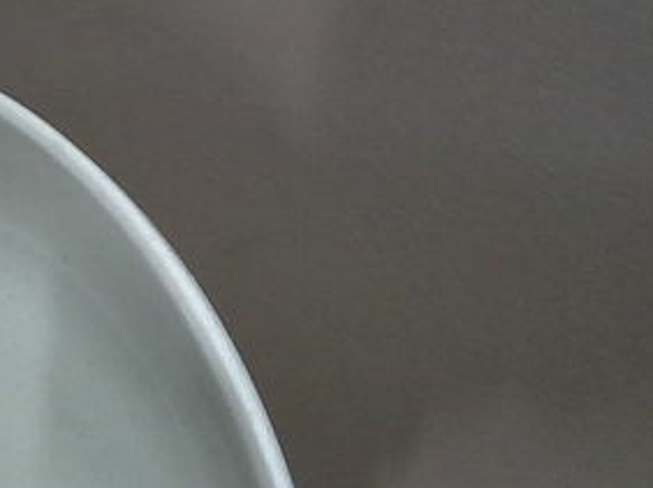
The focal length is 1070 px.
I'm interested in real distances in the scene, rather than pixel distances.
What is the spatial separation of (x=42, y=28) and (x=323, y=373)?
0.323 feet

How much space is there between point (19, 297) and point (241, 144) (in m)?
0.058

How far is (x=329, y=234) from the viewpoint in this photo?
0.227 metres

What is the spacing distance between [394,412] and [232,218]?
0.052 meters

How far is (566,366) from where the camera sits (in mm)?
221

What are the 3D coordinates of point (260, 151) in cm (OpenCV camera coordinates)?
(-1.4, -2.0, 22.9)

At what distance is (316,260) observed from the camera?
0.228 meters

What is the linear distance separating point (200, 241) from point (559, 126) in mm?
78

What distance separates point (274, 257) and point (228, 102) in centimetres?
3.5

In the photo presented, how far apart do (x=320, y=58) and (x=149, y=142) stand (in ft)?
0.137

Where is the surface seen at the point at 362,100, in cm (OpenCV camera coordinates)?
(0.8, -3.0, 22.6)

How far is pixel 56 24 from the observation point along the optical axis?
234mm

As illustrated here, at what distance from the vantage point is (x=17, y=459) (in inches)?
7.85

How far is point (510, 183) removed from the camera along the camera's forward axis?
0.729ft

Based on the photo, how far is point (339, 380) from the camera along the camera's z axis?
0.745 feet

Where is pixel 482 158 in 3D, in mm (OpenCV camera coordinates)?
(32, -18, 223)

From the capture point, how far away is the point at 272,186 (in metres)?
0.228

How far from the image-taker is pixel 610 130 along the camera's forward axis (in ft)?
0.720
